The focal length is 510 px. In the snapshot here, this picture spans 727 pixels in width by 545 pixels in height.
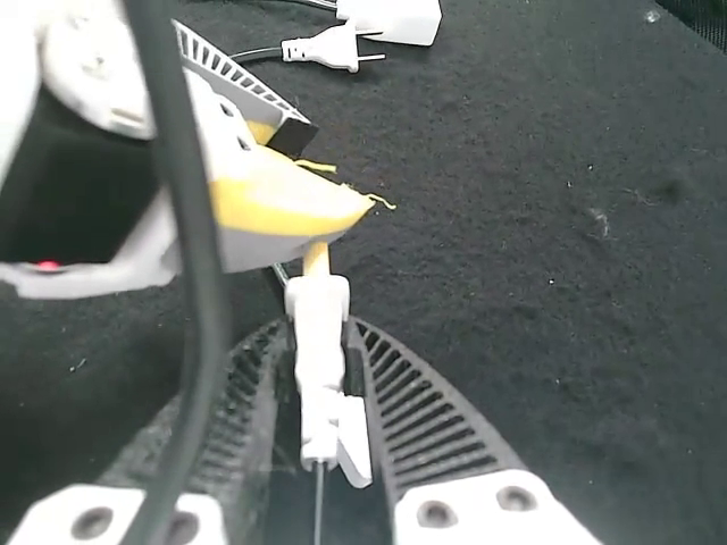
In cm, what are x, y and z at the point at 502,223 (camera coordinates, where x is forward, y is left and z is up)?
(24.1, -6.8, 1.9)

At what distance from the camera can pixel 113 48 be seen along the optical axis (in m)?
0.087

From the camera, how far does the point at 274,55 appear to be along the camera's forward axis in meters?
0.264

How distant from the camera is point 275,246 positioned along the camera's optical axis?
12.7 cm

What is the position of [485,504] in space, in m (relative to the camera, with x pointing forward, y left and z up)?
(0.075, -0.019, -0.035)

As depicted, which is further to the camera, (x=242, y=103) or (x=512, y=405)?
(x=512, y=405)

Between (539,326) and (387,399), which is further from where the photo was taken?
(539,326)

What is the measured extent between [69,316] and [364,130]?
0.152m

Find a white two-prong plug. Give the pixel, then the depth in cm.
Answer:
[320, 342], 11.9 cm

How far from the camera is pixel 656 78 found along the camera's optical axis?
32.2cm

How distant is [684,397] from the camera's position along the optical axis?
0.700 ft

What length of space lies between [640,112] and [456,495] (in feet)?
0.977

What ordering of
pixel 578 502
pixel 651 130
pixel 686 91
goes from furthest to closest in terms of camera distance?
pixel 686 91 → pixel 651 130 → pixel 578 502

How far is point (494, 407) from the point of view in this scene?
7.68 inches

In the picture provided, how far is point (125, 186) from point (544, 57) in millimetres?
288

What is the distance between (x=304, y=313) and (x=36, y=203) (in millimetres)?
58

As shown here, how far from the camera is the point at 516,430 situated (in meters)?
0.192

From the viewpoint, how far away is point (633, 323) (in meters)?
0.227
